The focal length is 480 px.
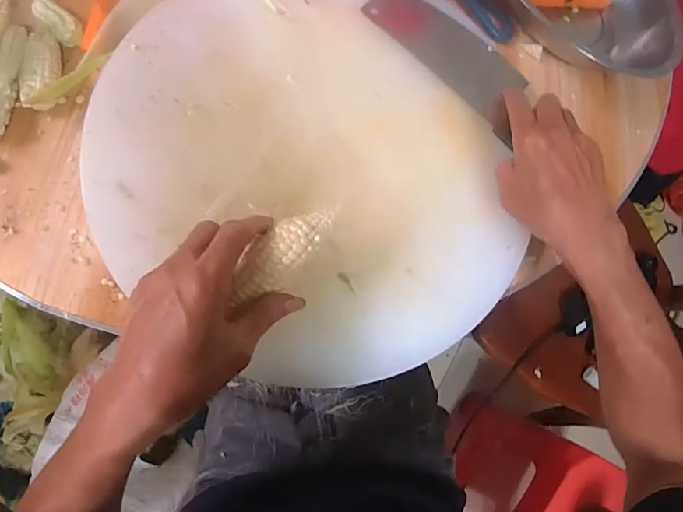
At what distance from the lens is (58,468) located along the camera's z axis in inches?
9.99

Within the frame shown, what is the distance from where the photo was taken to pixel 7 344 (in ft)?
2.31

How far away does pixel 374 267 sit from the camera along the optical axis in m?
0.40

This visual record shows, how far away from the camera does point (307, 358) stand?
383 millimetres

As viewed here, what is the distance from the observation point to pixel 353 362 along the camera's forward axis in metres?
0.39

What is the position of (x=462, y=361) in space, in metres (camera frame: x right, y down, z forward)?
(0.299, 0.257, 1.128)

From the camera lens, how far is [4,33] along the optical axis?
343 millimetres

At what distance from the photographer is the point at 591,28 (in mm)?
515

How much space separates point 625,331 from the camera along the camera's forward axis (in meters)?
0.32

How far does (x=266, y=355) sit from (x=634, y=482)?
353mm

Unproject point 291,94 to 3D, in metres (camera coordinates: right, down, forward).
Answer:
(-0.043, -0.144, 0.411)

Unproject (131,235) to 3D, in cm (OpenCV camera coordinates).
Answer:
(-17.4, -1.5, 37.2)

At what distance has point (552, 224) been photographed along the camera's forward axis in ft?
1.12
